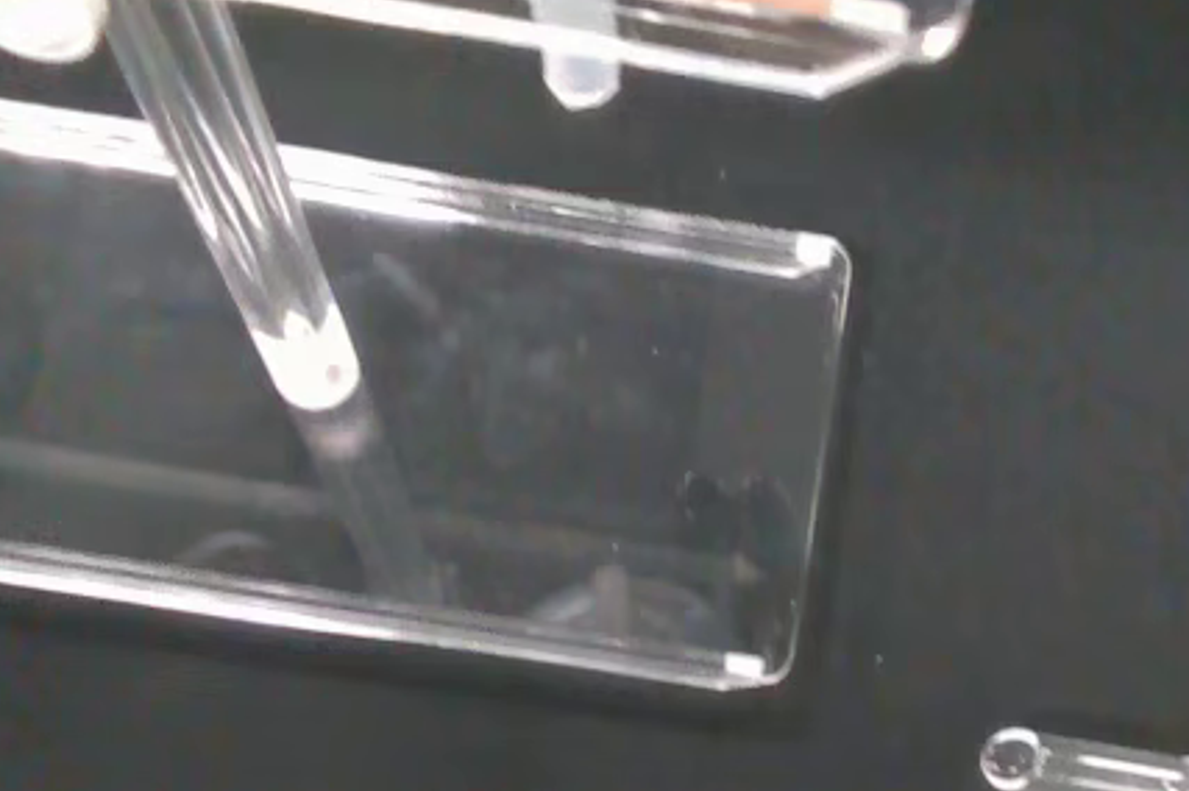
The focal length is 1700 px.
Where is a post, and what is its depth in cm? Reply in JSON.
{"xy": [232, 190], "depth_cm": 26.2}
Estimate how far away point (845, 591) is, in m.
0.33
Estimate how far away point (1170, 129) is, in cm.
37.3
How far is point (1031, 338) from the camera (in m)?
0.35
